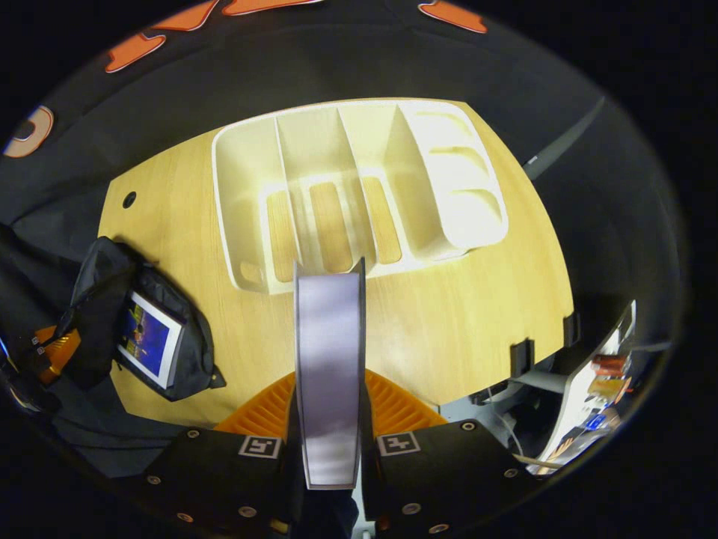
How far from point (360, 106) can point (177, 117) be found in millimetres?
415

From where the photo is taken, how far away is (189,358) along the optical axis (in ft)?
1.02

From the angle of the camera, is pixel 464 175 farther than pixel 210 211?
No

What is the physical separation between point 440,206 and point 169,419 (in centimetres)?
69.8

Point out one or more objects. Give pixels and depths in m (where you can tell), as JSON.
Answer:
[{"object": "white bookshelf", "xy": [358, 187]}, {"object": "book", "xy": [328, 374], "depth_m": 0.109}, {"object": "opened bag", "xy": [141, 329], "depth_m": 0.293}]

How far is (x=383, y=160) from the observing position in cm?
37.6

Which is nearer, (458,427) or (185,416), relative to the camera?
(458,427)

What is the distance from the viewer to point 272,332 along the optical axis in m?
0.36

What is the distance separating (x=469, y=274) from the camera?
39.2 centimetres

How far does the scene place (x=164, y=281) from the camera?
0.34 m

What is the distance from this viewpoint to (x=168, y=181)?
392 mm

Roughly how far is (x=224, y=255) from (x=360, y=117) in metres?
0.34

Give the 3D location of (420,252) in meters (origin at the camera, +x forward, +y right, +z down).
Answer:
(0.349, 0.093, -0.028)

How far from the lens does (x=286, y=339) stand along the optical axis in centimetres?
35.8

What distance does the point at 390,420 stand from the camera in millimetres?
82

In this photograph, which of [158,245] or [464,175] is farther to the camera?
[158,245]

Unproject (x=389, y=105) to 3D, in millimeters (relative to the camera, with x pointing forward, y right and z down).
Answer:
(242, 51, -242)

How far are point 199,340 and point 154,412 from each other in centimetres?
32.4
